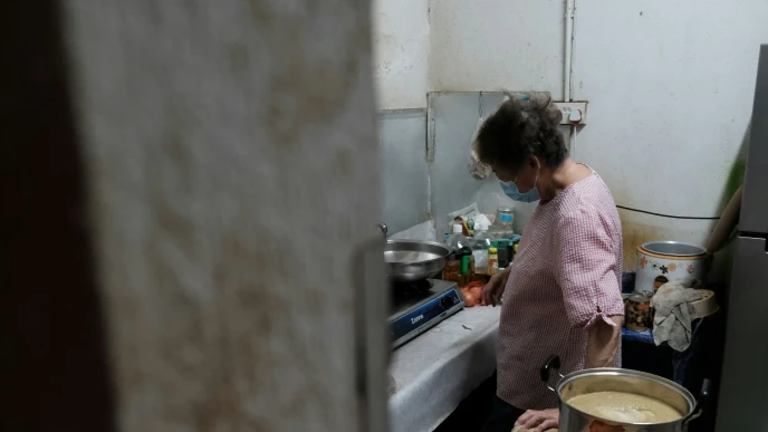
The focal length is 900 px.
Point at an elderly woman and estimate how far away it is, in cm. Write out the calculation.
Location: (549, 266)
Opposite edges: (549, 102), (549, 426)
Apparent size = 426 − 102 = 324 px
Physical size ≈ 82.4 cm
Depth = focal length × physical size ÷ apparent size = 900 × 82.4 ÷ 324 = 228.9 cm
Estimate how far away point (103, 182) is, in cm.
74.0
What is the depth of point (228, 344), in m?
0.777
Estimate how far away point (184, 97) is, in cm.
75.4
